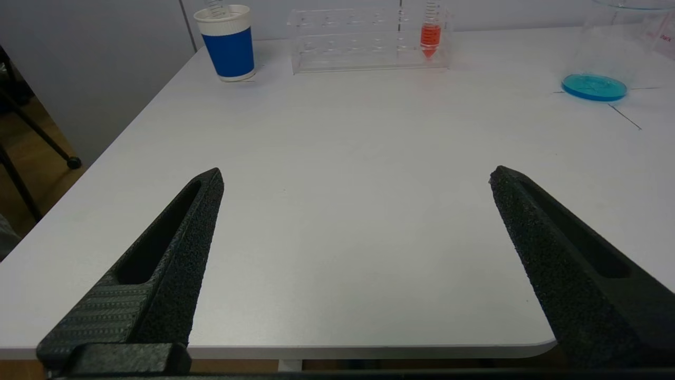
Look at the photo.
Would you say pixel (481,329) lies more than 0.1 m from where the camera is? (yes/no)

yes

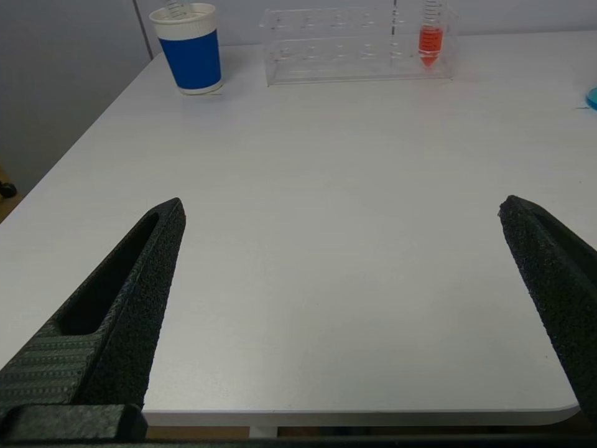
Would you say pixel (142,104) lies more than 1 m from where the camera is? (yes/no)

no

